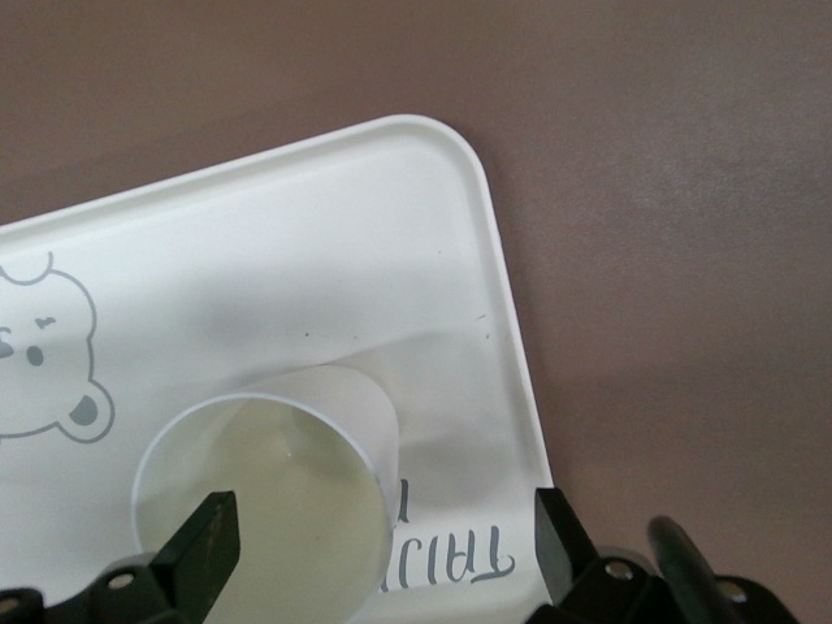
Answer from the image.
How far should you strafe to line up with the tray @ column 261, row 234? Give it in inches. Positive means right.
-2.2

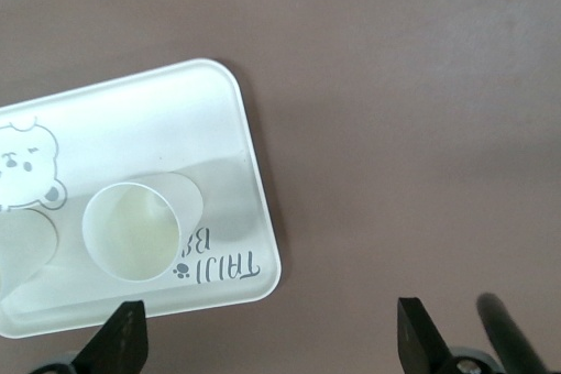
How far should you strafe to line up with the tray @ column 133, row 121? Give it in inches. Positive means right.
-5.4

